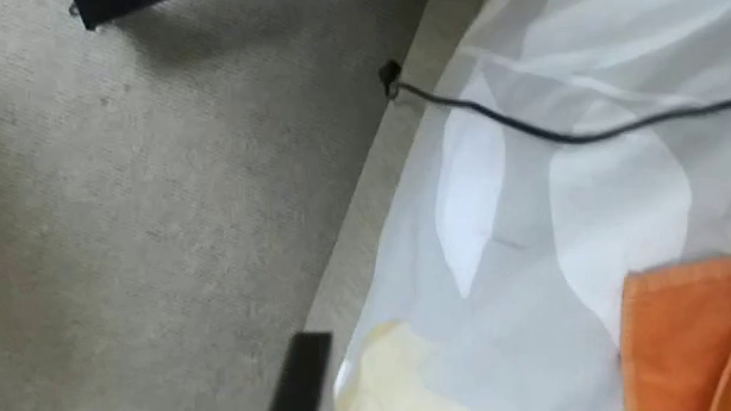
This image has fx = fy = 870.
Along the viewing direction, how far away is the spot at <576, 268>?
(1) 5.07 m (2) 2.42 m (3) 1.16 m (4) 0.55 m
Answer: (4) 0.55 m
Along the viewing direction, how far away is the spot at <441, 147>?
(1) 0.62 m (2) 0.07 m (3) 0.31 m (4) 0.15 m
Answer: (1) 0.62 m
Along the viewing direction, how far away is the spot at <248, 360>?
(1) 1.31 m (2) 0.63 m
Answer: (1) 1.31 m
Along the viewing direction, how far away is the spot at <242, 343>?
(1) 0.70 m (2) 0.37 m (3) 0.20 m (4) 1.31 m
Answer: (4) 1.31 m
